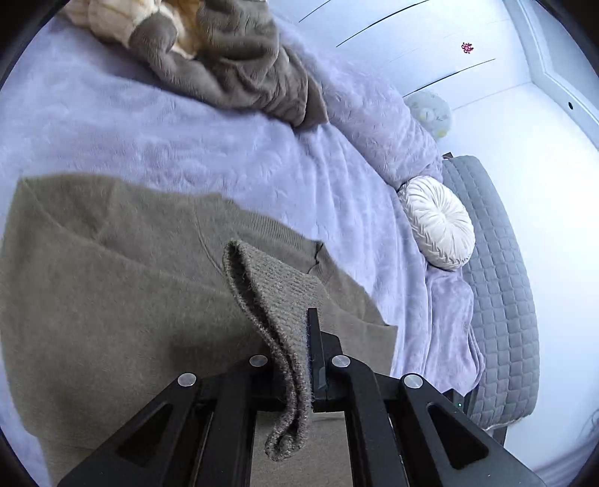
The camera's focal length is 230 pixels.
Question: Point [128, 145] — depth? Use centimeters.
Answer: 13.6 centimeters or so.

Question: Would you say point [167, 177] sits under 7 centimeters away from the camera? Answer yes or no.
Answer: no

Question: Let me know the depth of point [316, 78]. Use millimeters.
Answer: Somewhere near 392 millimeters.

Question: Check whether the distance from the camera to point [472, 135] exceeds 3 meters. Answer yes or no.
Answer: no

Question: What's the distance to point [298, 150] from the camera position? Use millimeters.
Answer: Approximately 331 millimeters.

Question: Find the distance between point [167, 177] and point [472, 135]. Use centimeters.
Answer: Roughly 234.0 centimeters.

